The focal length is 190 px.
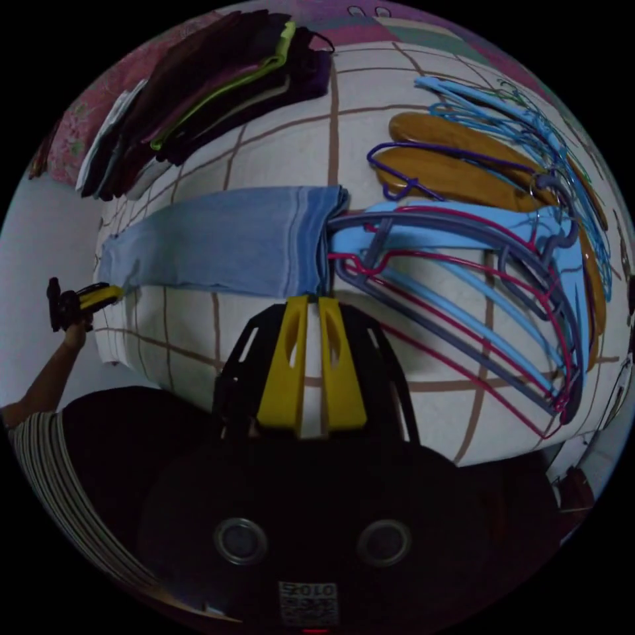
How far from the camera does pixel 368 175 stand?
0.212 metres

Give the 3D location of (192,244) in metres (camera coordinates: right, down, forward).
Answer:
(-0.264, -0.168, 0.316)

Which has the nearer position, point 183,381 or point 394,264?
point 394,264

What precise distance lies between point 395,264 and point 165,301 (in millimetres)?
533

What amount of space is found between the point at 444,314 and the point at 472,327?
44mm

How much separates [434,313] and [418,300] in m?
0.027

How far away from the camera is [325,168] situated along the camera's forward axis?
0.227 meters

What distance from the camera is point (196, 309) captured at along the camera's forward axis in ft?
1.130

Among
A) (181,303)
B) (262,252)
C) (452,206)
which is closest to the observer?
(452,206)

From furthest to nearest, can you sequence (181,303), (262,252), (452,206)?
(181,303) → (262,252) → (452,206)

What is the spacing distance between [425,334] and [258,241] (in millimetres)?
261

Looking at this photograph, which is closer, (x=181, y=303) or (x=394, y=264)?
(x=394, y=264)

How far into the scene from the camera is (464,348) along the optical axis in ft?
0.634

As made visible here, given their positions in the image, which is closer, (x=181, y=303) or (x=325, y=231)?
(x=325, y=231)

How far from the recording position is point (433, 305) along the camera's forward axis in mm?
207

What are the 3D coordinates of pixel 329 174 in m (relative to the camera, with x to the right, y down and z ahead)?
(0.015, -0.225, 0.227)

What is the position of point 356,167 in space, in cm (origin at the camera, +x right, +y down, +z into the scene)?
(5.5, -23.1, 21.4)

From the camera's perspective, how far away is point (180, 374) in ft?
1.311

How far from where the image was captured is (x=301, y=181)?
241 millimetres

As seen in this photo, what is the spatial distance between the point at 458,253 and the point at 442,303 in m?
0.070

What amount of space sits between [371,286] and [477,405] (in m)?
0.230

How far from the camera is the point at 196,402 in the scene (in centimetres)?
38.6

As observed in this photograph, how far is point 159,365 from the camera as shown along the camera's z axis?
0.438 m
